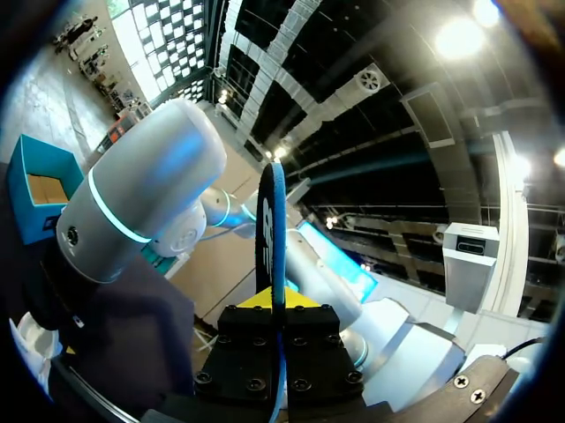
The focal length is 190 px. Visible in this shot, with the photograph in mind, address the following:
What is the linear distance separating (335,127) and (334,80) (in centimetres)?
147.3

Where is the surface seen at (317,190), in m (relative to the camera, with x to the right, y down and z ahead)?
(1.493, -1.038, 7.544)

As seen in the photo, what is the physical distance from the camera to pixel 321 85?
13.136 feet

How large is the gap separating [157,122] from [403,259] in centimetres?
807.6

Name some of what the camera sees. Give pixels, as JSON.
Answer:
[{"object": "insole", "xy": [270, 237]}]

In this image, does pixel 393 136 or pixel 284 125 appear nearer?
pixel 393 136

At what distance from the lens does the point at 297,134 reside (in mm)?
6026

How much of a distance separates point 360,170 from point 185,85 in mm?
7424

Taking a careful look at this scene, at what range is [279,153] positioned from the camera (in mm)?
7504

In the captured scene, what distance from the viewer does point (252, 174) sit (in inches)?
86.63

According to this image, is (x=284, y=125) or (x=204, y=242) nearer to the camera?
(x=204, y=242)

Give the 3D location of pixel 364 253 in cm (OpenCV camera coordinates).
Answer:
(379.5, 171.0, 783.1)

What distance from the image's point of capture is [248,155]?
334.77 inches

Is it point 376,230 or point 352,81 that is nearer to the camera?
point 352,81

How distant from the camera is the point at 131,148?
0.343ft

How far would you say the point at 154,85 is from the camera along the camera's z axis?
171.26 inches

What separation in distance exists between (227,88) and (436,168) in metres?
8.088

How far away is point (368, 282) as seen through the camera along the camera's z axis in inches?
65.91
